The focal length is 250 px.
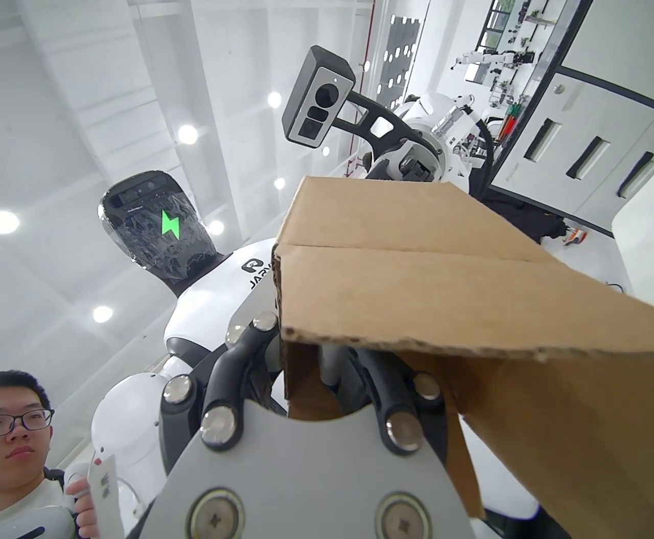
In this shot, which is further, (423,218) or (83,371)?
(83,371)

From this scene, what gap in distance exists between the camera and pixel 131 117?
112.73 inches

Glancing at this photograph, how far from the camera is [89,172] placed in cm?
276.6

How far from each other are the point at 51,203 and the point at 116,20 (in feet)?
7.002

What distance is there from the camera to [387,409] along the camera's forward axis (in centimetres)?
5.9

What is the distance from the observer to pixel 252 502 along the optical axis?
0.046m

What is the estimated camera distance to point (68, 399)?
3314mm

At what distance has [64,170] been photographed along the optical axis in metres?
2.574

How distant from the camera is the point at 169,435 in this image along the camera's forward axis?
0.204 ft

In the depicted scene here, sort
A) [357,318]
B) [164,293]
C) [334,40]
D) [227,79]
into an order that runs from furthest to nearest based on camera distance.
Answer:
[334,40]
[164,293]
[227,79]
[357,318]

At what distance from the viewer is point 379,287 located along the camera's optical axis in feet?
0.198

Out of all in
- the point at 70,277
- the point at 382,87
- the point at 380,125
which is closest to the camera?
the point at 380,125

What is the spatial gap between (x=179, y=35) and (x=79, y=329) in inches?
160.42

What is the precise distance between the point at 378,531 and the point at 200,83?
4294 millimetres

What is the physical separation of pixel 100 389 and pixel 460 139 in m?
5.294

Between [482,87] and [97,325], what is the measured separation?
307.42 inches

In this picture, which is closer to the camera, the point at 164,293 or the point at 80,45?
the point at 80,45

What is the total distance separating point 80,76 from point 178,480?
3.922 metres

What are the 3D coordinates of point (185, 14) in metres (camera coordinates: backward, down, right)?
(-2.742, -3.015, -1.574)

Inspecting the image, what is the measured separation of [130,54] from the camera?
2.604 metres

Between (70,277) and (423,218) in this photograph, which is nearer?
(423,218)

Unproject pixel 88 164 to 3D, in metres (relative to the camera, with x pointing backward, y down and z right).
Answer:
(-2.730, -1.145, -2.648)

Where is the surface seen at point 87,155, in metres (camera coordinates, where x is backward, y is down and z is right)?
(-2.692, -1.233, -2.624)
